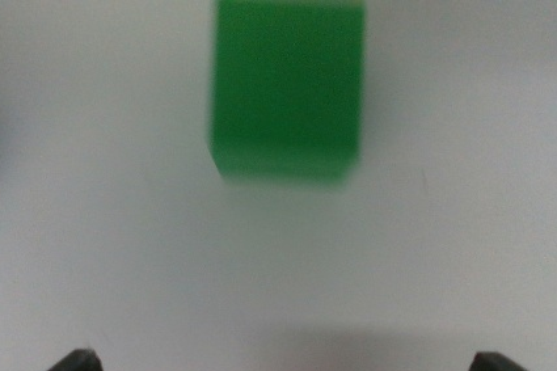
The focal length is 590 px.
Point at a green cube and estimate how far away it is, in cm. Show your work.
Location: (287, 91)
Edges: (212, 86), (362, 93)
Size in pixels = sqrt((362 - 212)^2 + (93 - 86)^2) = 150 px
Actual size ≈ 4.9 cm
Depth = focal length * actual size / size in pixels = 590 * 4.9 / 150 = 19.3 cm
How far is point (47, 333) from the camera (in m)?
0.24
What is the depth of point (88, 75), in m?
0.25
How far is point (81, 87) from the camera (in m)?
0.25
